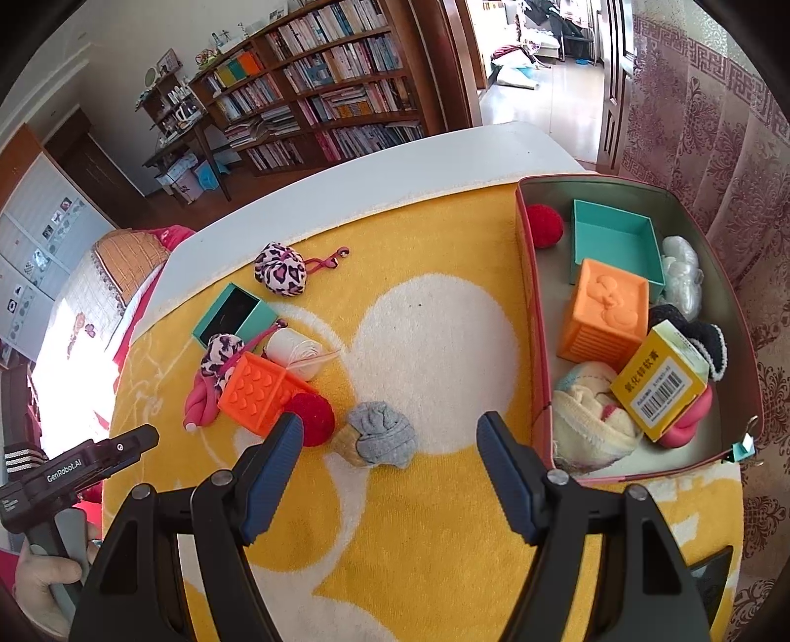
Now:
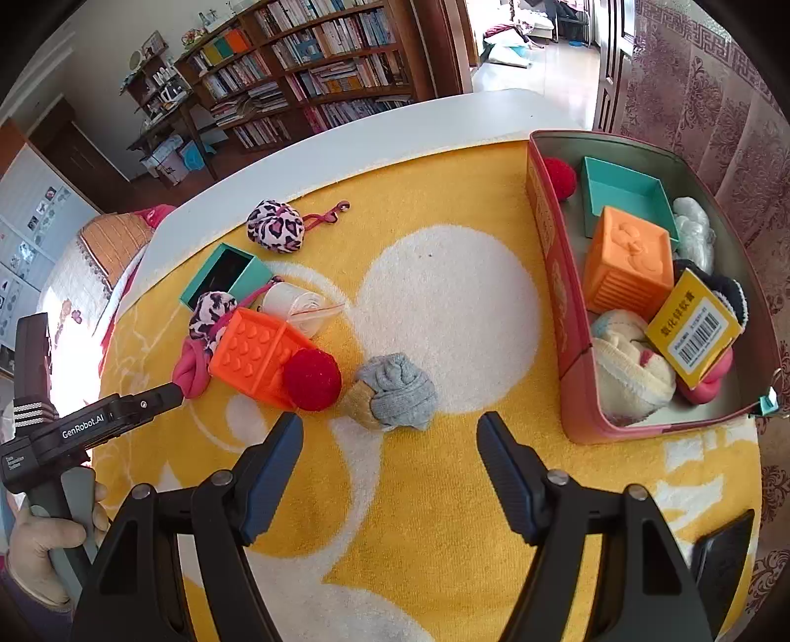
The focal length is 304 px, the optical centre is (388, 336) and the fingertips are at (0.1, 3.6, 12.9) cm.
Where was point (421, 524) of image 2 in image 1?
[400, 549]
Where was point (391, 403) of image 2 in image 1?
[374, 445]
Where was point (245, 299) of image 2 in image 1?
[251, 341]
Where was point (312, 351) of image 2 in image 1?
[309, 395]
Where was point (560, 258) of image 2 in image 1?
[534, 314]
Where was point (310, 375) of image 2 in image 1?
[306, 416]
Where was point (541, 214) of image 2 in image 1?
[525, 265]
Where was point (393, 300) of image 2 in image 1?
[383, 347]
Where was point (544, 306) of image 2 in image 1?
[522, 356]
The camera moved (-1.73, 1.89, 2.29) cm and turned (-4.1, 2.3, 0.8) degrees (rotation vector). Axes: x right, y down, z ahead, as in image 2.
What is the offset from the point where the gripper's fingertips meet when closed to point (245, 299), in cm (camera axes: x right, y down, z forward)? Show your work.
Same point in image 1: (251, 341)
Lens distortion: too large to triangulate
Depth ≈ 23.9 cm
Right of the camera ≈ -12.3 cm
Down from the camera ≈ -3.2 cm
From the fingertips = (right, down, depth) - fingertips = (-12.3, -3.2, 23.9) - (0.1, 3.6, 12.9) = (-12.4, -6.8, 11.0) cm
Between the fingers? no
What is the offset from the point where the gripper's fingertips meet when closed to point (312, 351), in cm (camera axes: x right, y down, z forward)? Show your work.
Same point in image 1: (309, 395)
Lens distortion: too large to triangulate
Depth ≈ 19.1 cm
Right of the camera = (x - centre x) * depth / focal length = (312 - 388) * 19.1 / 304 = -4.8 cm
Down from the camera = (y - centre y) * depth / focal length = (351 - 336) * 19.1 / 304 = 0.9 cm
From the fingertips = (right, down, depth) - fingertips = (-4.8, 0.9, 19.1) - (0.1, 3.6, 12.9) = (-4.9, -2.7, 6.2) cm
Between the fingers? no
